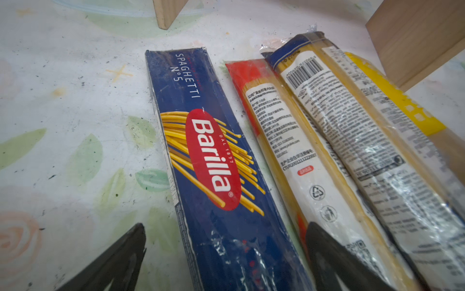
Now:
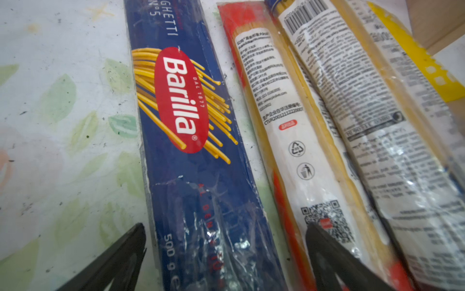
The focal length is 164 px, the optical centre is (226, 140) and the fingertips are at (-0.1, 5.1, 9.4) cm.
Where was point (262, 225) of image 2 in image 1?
[302, 274]
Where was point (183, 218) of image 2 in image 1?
[232, 277]
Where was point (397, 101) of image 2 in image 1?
[395, 146]
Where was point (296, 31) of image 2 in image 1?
[299, 87]
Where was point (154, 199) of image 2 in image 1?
[200, 259]
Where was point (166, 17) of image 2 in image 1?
[188, 82]
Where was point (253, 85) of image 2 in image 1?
[268, 134]
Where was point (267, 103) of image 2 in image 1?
[284, 151]
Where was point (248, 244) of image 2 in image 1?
out of view
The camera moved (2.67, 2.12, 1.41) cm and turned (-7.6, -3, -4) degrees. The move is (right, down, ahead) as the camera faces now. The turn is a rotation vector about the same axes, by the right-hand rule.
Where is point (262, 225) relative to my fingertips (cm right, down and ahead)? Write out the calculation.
In image 1: (302, 274)
Lens distortion: small
Corrected for the turn = (302, 274) rotated by (7.6, 3, 4) degrees = (297, 248)
Shift in x = 297 - 262 = 35 px
Pixels from centre = 297 - 226 = 71 px
Depth = (focal length × move right - pixels from centre × move ahead) / shift = (164 × 2.67 - 71 × 1.41) / 35 = (437.88 - 100.11) / 35 = 337.77 / 35 = 9.7 cm
Right of the camera ≈ 2.1 cm
Down from the camera ≈ 4.7 cm
Offset = (right, down, depth) - fingertips = (2.1, 4.7, 9.7) - (-0.1, 5.1, 9.4) = (2.2, -0.4, 0.3) cm
Between the fingers? maybe
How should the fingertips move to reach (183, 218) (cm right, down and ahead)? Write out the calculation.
In image 1: (232, 277)
Lens distortion: small
Corrected for the turn = (232, 277) rotated by (7.6, 3, 4) degrees = (232, 244)
Shift in x = 232 - 183 = 49 px
Pixels from centre = 232 - 226 = 6 px
Depth = (focal length × move right - pixels from centre × move ahead) / shift = (164 × 2.67 - 6 × 1.41) / 49 = (437.88 - 8.46) / 49 = 429.42 / 49 = 8.8 cm
Right of the camera ≈ -2.3 cm
Down from the camera ≈ 3.9 cm
Offset = (right, down, depth) - fingertips = (-2.3, 3.9, 8.8) - (-0.1, 5.1, 9.4) = (-2.2, -1.2, -0.6) cm
Between the fingers? maybe
